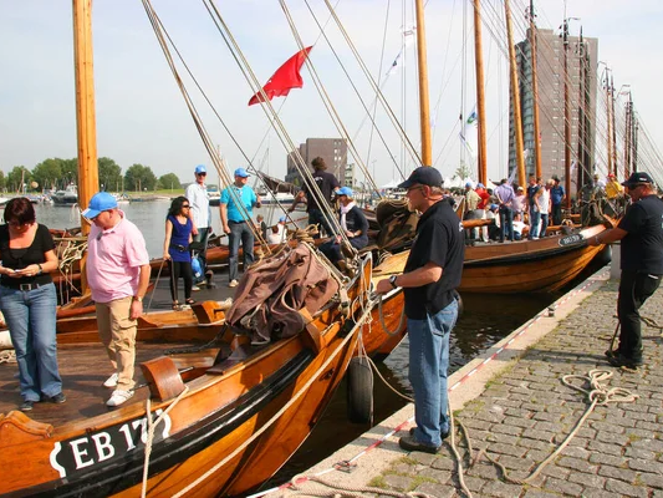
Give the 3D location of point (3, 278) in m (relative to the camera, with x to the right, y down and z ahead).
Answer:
(-2.32, 0.21, 4.26)

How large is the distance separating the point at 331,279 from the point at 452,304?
134 centimetres

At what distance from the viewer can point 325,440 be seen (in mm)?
6153

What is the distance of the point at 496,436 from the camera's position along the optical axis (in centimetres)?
417

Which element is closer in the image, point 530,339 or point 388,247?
point 530,339

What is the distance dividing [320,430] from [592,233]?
3465 millimetres

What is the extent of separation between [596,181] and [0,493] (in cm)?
1892

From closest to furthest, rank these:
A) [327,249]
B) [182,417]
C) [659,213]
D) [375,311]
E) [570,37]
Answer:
[182,417] → [659,213] → [375,311] → [327,249] → [570,37]

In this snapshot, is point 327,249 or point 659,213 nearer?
point 659,213

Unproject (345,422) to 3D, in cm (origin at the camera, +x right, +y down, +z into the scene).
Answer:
(15, 191, 660)

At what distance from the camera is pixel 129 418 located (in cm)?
337

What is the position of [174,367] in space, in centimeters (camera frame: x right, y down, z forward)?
(-94, 71, 361)

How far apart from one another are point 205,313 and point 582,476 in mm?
3657

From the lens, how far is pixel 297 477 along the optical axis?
362 cm

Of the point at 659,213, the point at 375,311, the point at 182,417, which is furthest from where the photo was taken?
the point at 375,311

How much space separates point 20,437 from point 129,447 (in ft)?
1.83

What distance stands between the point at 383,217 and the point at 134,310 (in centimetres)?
634

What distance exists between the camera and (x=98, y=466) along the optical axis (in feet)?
10.7

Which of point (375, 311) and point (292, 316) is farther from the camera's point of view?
point (375, 311)

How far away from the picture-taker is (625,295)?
18.4 ft

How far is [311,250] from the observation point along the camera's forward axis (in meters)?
5.07

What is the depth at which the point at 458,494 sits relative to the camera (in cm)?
338

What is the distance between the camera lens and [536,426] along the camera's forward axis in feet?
14.3
